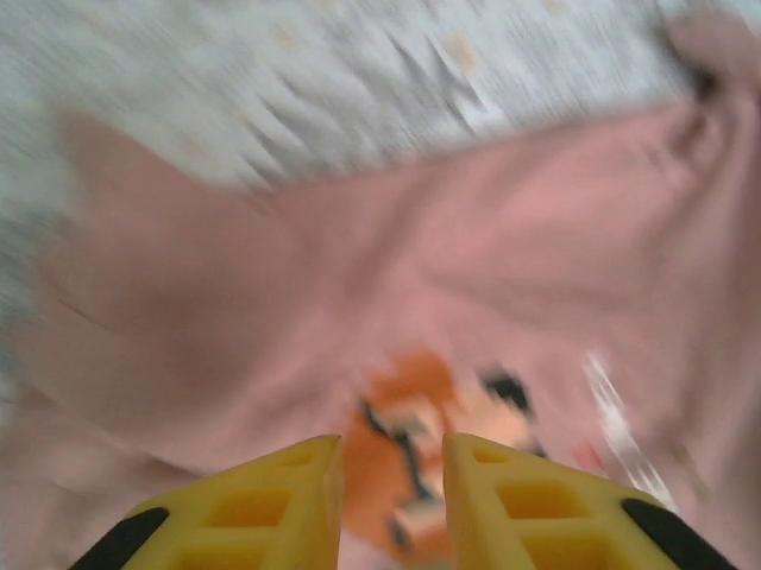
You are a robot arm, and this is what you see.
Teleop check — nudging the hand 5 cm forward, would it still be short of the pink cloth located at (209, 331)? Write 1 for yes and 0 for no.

1

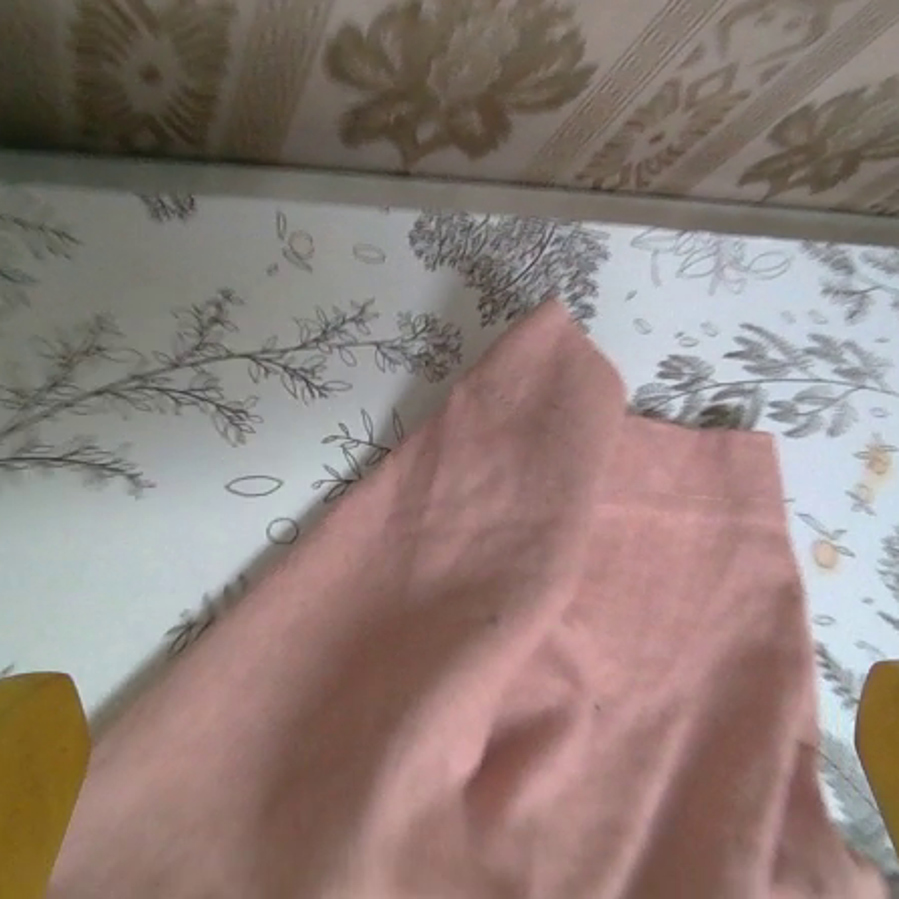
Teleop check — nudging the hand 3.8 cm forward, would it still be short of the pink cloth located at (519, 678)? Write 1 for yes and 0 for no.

1

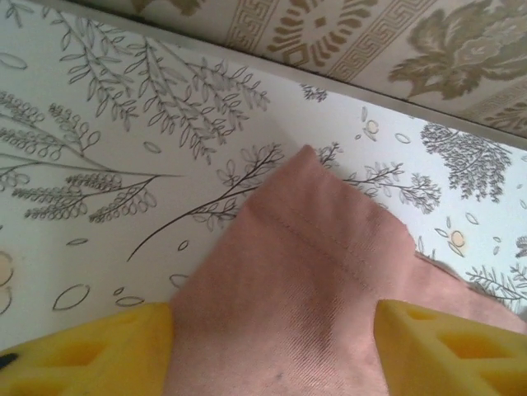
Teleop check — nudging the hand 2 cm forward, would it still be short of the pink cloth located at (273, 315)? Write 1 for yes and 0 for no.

0

